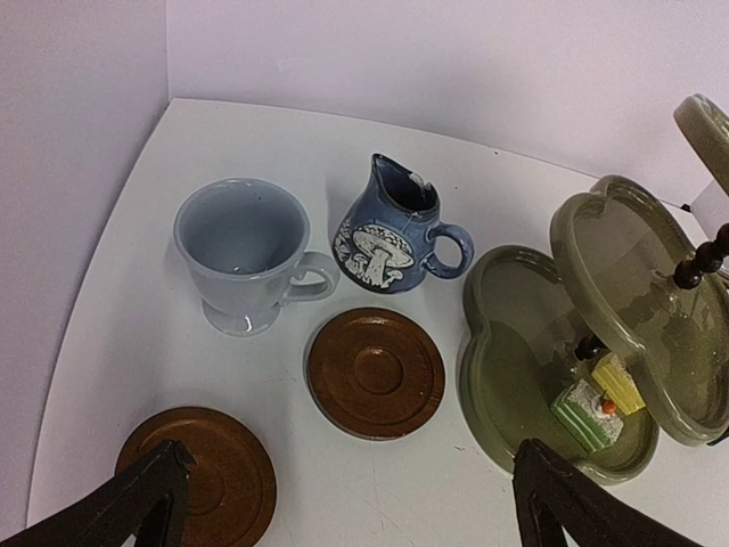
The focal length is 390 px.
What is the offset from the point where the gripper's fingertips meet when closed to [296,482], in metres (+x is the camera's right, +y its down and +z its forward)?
(-0.038, 0.095, 0.144)

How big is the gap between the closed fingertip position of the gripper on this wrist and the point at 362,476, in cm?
18.3

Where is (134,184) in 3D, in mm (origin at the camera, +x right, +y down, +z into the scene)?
(-232, -89, 364)

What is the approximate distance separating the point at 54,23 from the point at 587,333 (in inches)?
21.88

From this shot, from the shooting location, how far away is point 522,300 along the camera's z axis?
0.378 metres

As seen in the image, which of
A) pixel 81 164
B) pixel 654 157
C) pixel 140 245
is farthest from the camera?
pixel 654 157

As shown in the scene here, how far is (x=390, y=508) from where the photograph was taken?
0.237 meters

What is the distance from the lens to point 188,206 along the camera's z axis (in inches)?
9.34

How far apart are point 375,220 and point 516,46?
360mm

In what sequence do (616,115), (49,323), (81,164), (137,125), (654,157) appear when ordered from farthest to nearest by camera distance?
1. (654,157)
2. (616,115)
3. (137,125)
4. (81,164)
5. (49,323)

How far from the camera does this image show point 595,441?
0.275m

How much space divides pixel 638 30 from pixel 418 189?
465 millimetres

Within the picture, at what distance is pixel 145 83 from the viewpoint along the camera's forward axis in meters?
0.382

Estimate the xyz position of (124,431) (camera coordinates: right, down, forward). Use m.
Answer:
(-0.162, 0.116, 0.226)

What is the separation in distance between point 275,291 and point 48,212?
0.184m

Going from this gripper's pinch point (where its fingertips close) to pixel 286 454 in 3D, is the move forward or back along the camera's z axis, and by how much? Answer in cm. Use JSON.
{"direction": "forward", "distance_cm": 15.5}

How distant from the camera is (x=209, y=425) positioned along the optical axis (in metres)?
0.238

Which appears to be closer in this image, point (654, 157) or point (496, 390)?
point (496, 390)

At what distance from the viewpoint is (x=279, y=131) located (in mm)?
466

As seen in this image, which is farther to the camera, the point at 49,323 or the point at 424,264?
the point at 424,264

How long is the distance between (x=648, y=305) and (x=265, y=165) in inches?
15.53

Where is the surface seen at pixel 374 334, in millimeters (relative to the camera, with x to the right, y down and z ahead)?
(17, 54, 313)

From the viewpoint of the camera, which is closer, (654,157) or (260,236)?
(260,236)

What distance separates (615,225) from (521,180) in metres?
0.271

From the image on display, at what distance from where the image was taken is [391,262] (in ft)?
1.066

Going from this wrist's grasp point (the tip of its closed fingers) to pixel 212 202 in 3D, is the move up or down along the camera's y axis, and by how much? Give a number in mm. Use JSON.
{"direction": "up", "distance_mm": 98}

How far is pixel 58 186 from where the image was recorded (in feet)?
0.771
